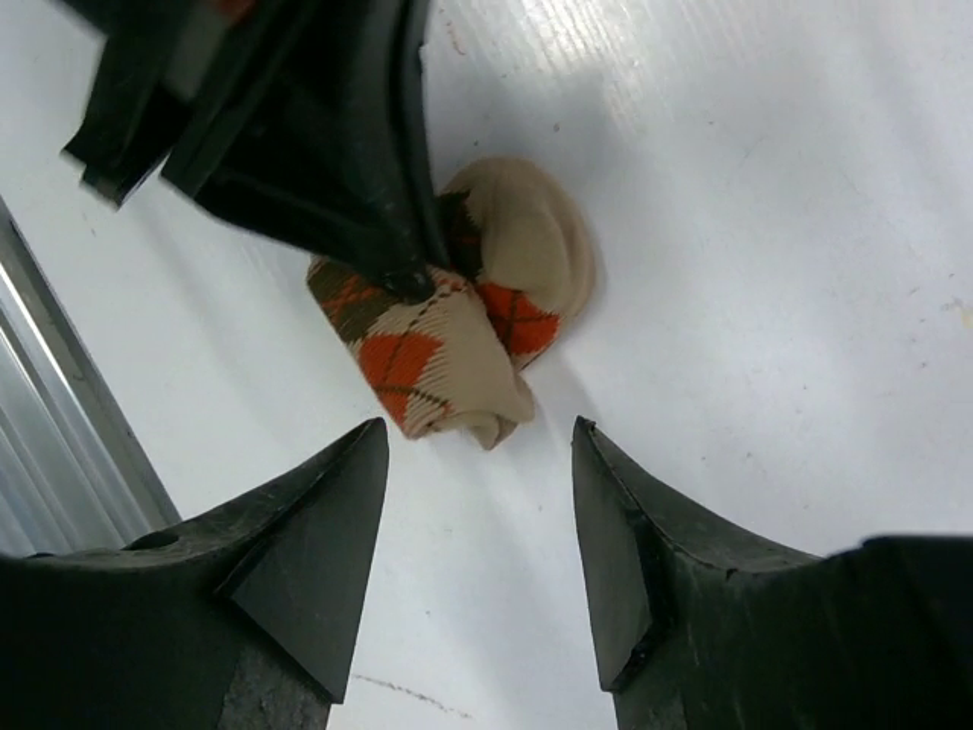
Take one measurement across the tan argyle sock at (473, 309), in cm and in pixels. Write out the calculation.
Actual size ≈ 9.5 cm
Edges: (367, 376), (587, 238)
Size in the image = √((587 − 367)² + (376 − 238)²) = 260 px
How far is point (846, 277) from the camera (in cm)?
21.9
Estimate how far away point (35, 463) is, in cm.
28.9
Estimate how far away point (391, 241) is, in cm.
18.1
